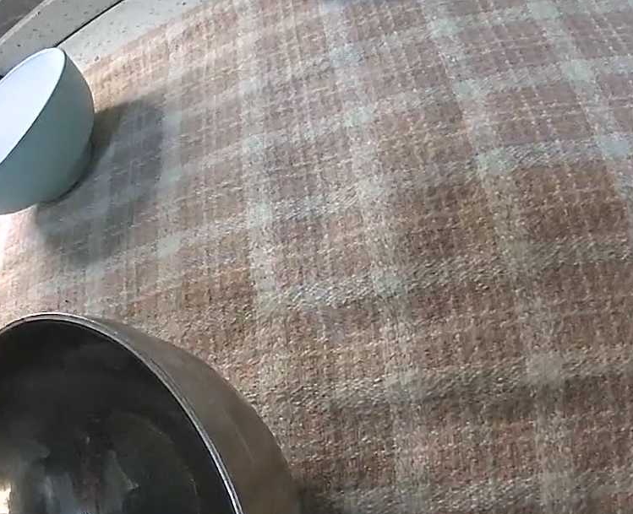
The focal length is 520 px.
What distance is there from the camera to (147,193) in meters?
0.257

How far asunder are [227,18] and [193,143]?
94mm

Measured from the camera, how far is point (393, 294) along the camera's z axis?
0.613 ft

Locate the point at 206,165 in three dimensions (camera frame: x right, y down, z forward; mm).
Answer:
(-51, -46, 246)

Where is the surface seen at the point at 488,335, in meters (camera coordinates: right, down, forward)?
(0.058, 0.024, 0.168)

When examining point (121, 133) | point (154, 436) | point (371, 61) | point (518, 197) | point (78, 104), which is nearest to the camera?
point (154, 436)

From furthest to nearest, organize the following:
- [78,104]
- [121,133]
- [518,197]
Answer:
[121,133]
[78,104]
[518,197]

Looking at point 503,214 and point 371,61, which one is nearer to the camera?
point 503,214

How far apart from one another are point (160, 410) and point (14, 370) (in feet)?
0.183

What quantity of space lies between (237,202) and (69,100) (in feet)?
0.376

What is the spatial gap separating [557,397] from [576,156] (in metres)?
0.090

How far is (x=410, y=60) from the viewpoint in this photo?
8.79 inches

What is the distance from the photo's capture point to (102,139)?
296 mm

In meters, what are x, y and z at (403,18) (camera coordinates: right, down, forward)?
(0.043, -0.119, 0.233)

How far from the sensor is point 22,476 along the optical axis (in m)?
0.157

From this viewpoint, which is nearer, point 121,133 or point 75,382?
point 75,382

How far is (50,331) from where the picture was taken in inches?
5.78

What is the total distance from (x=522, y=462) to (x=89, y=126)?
268mm

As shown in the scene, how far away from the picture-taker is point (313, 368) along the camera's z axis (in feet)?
0.618

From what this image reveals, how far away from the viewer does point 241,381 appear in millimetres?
198

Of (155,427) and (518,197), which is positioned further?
(518,197)

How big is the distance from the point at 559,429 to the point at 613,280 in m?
0.055

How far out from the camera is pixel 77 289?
25.6 cm
